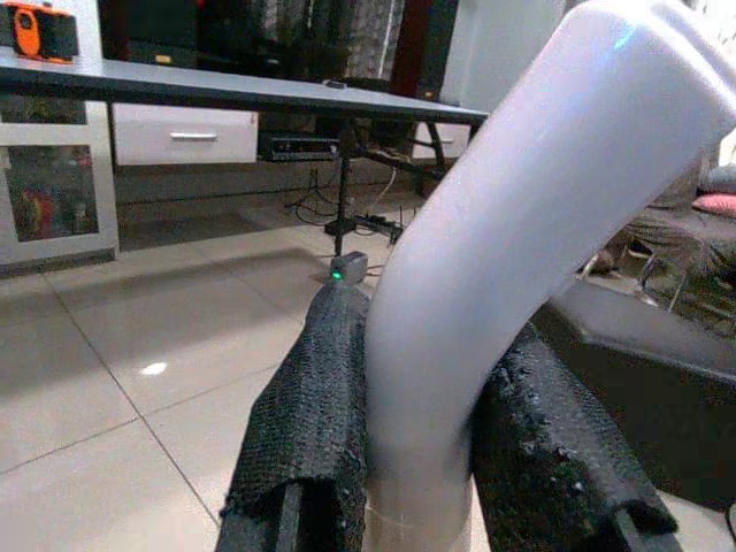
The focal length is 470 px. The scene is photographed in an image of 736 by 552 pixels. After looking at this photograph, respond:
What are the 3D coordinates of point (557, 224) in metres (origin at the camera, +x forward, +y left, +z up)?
(0.061, -0.024, 0.006)

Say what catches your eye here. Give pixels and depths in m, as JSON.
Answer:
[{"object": "curved white dustpan handle", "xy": [518, 230], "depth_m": 0.061}]

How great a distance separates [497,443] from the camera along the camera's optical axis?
0.064 m

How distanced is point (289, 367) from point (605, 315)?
3.434 feet

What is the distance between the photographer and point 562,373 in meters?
0.065

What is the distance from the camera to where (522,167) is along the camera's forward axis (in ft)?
0.203

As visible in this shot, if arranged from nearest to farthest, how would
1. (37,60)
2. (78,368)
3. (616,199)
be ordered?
(616,199)
(37,60)
(78,368)

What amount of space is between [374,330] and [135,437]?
3.189 ft

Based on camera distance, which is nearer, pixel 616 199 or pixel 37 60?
pixel 616 199

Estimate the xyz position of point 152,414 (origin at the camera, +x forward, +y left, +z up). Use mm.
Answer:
(937, 432, -289)

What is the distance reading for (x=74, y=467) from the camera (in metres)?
0.812

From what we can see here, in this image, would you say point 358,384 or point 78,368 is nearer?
point 358,384

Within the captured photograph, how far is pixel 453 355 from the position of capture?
6.5 centimetres

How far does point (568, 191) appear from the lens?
0.060 m

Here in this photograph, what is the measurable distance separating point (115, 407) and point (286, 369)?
104.3 cm

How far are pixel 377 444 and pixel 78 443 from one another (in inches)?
38.95

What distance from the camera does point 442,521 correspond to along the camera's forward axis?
0.269 ft

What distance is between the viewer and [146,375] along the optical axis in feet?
3.416
